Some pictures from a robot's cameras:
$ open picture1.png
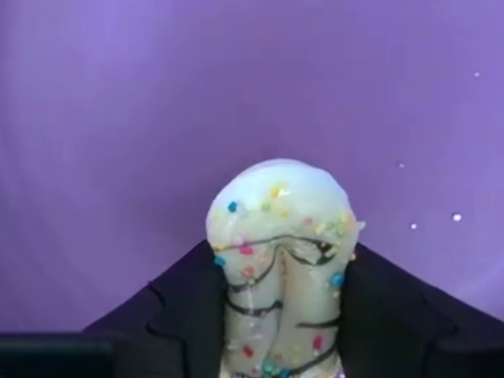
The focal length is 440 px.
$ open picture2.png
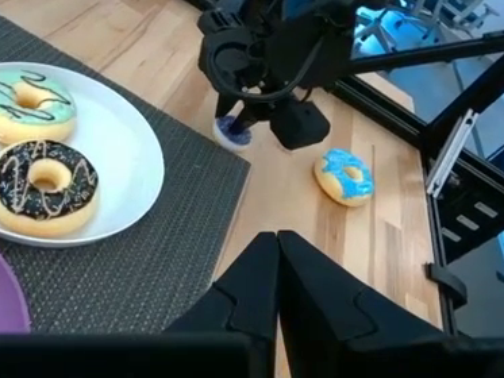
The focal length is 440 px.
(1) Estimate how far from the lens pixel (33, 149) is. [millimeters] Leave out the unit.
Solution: 335
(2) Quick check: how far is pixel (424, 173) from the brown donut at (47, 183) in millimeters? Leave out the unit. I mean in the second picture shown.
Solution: 610
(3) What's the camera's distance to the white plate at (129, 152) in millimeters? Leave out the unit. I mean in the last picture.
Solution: 422
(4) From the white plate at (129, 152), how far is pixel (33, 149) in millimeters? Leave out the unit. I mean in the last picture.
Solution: 102
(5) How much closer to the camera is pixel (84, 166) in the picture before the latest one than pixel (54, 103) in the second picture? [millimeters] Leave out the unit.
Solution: 283
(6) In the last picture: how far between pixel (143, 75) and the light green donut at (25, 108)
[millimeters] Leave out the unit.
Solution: 188
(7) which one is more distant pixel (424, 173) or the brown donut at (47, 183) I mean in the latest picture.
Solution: pixel (424, 173)
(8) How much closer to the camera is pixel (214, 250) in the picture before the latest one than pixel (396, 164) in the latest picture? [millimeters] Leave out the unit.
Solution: 624
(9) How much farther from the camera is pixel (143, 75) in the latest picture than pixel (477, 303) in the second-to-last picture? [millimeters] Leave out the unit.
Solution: 407
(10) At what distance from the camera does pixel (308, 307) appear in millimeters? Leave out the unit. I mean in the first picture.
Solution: 85
